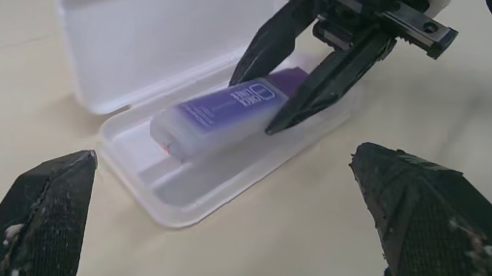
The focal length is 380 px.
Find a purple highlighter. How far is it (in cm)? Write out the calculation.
Pixel: (194, 128)
Opposite edges: (224, 89), (240, 140)
Apparent size = √((240 - 224)² + (140 - 89)²) = 53 px
Real size ≈ 3.1 cm
Depth = focal length × real size / apparent size = 380 × 3.1 / 53 = 22.2 cm
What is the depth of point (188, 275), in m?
0.194
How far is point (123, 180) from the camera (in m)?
0.233
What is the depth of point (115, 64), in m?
0.243
